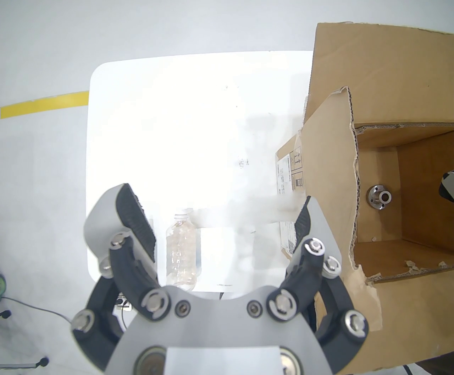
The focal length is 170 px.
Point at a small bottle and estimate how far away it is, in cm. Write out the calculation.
Pixel: (182, 268)
Edge pixels: (166, 250), (196, 249)
Size in pixels = √((196 - 166)² + (250 - 249)²) = 30 px
Physical size ≈ 6.5 cm
Distance from the camera = focal length · physical size / size in pixels = 170 · 6.5 / 30 = 36.8 cm
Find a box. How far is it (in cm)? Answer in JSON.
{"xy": [393, 74], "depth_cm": 20.1}
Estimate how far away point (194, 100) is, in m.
0.422
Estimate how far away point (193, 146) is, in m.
0.420
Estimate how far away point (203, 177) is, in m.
0.417
